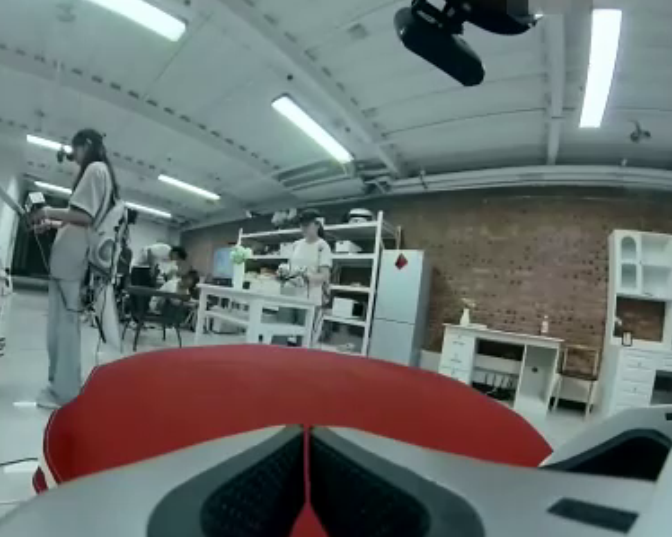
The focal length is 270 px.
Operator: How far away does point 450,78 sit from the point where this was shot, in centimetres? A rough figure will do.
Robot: 224 cm.
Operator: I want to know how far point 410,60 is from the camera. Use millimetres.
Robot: 2112 mm.
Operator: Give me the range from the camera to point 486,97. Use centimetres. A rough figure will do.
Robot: 239 cm.
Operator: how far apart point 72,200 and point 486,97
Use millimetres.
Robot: 3400 mm.
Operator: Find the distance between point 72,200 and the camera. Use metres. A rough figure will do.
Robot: 0.98 m.
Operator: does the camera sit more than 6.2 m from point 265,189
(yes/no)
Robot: No.
